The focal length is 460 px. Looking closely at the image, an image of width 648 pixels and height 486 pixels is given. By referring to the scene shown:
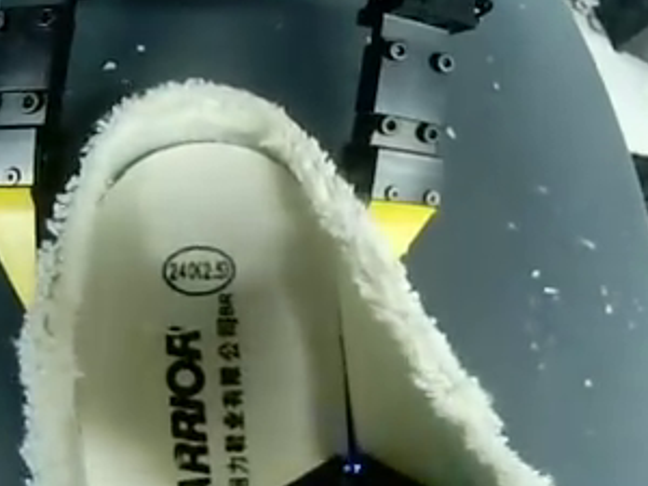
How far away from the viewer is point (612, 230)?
20.5 cm

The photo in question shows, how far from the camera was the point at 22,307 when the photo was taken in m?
0.115

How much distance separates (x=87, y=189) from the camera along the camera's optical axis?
0.089 m

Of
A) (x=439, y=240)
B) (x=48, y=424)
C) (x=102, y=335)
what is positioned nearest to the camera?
(x=48, y=424)

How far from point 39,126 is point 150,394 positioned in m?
0.068

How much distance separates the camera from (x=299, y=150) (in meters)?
0.106

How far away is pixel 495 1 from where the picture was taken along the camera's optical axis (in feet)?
0.748

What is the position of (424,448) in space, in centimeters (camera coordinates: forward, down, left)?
(8.7, 4.3, -2.1)

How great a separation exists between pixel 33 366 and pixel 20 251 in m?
0.030

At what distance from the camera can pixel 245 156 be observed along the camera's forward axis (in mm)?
110

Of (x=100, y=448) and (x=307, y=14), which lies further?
(x=307, y=14)

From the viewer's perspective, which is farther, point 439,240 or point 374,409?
point 439,240

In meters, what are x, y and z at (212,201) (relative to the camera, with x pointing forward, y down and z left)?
(0.108, -0.010, 0.027)

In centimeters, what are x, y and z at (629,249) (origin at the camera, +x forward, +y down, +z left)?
(20.7, -0.1, -16.4)

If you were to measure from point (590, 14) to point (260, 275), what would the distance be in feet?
7.401

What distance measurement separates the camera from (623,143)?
235 millimetres

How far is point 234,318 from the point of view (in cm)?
10.5

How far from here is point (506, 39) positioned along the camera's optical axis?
0.218m

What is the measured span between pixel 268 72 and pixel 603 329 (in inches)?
7.26

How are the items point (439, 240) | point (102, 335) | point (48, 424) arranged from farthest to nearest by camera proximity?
point (439, 240)
point (102, 335)
point (48, 424)

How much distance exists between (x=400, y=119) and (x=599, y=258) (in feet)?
0.474

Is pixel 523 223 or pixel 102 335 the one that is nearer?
pixel 102 335

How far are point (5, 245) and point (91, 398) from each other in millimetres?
42
